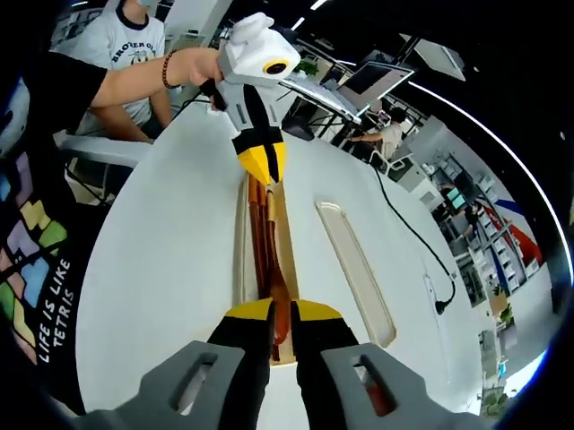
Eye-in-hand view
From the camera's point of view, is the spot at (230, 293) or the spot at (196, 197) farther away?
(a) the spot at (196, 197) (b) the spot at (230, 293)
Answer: (a) the spot at (196, 197)
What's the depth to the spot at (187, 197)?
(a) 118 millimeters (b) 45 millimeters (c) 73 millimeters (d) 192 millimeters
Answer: (d) 192 millimeters
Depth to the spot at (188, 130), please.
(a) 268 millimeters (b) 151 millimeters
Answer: (a) 268 millimeters
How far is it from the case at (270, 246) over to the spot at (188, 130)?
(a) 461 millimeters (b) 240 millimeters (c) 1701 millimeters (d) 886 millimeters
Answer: (b) 240 millimeters
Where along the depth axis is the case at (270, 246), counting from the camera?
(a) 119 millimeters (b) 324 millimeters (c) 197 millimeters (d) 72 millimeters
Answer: (c) 197 millimeters
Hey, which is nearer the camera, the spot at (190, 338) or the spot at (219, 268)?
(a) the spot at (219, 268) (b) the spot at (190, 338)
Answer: (b) the spot at (190, 338)
